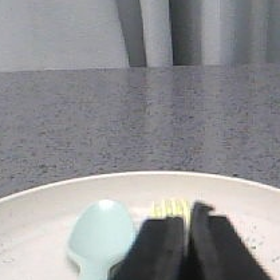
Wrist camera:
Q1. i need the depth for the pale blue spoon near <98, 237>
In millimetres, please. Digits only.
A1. 317

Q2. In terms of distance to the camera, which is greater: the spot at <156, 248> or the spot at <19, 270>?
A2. spot at <19, 270>

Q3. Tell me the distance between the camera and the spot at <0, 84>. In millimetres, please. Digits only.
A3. 618

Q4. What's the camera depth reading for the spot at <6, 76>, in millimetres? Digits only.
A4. 643

